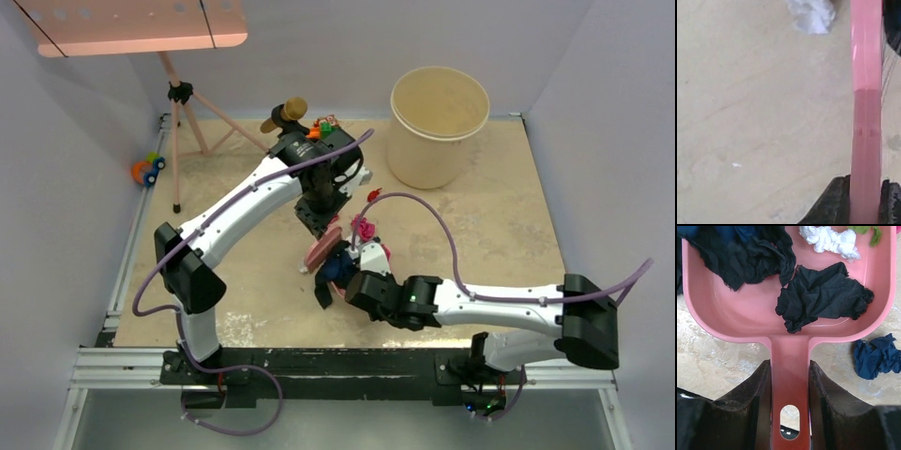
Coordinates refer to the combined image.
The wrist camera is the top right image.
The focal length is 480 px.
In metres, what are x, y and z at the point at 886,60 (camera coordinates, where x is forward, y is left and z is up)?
(0.332, -0.069, 0.037)

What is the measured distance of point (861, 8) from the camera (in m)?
0.142

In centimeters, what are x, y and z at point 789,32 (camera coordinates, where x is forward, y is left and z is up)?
(33.1, -0.2, 5.4)

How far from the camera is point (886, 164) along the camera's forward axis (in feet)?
1.286

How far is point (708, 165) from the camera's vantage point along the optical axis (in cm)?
41.6

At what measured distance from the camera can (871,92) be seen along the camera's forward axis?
14.7cm

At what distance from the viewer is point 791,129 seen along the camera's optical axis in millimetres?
382

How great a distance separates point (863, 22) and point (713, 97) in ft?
0.801

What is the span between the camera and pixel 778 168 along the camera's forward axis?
16.07 inches

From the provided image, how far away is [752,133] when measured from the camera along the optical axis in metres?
0.389

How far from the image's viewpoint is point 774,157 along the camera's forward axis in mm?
403
